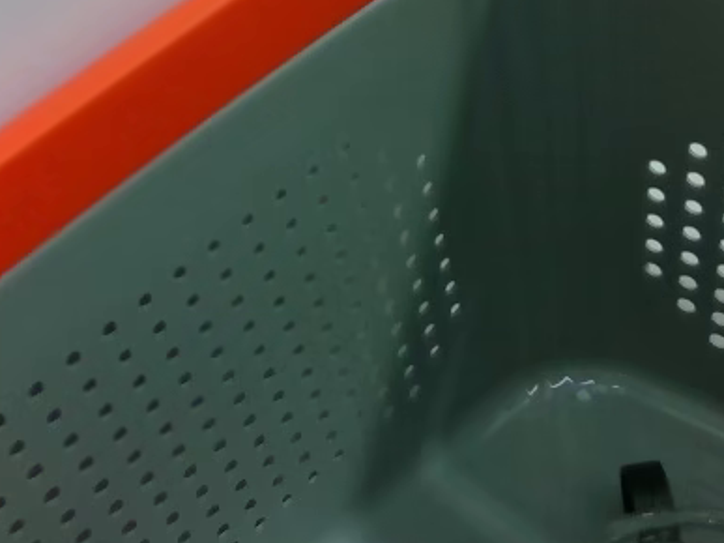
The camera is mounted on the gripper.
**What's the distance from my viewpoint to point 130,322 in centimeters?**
24.9 centimeters.

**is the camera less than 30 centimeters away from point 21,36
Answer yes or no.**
Yes.

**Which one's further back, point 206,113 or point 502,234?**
Point 502,234.

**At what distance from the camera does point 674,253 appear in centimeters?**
32.2 centimeters.

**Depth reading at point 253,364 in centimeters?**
28.8 centimeters.

